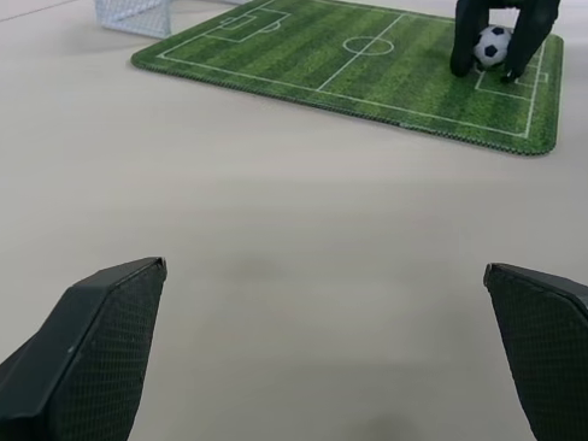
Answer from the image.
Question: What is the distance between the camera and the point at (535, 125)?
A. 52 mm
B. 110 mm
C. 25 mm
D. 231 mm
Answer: D

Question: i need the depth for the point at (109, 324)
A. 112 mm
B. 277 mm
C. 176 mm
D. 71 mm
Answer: D

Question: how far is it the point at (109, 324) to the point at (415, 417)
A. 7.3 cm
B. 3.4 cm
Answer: A

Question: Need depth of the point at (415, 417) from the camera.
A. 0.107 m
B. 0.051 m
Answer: A

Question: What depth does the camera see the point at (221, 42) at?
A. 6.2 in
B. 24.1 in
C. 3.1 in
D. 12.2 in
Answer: D

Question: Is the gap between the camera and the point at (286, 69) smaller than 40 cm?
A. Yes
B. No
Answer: A

